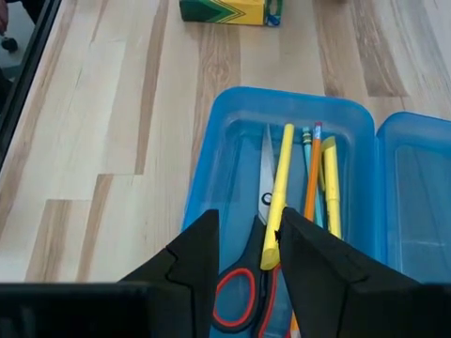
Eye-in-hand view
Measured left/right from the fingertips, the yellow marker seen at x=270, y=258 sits 2.6 centimeters right.
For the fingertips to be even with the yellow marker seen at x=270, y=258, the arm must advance 9.3 centimeters.
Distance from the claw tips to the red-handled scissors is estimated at 13.4 centimeters.
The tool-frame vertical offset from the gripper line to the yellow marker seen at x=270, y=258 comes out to 8.4 centimeters down.
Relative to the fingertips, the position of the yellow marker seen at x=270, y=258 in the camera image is lower.
